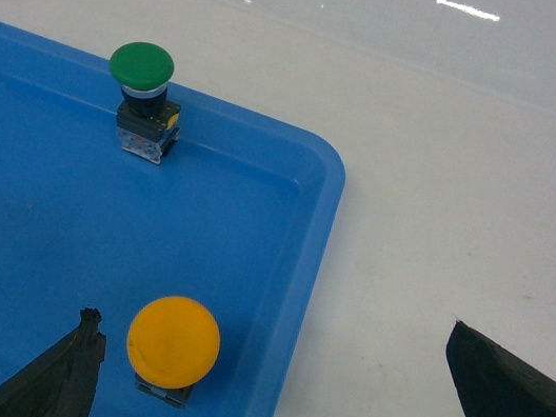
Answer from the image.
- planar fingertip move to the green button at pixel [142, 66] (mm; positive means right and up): [-67, 35]
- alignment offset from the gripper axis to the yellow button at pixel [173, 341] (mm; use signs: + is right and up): [-36, -52]
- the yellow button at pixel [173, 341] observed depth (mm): 173
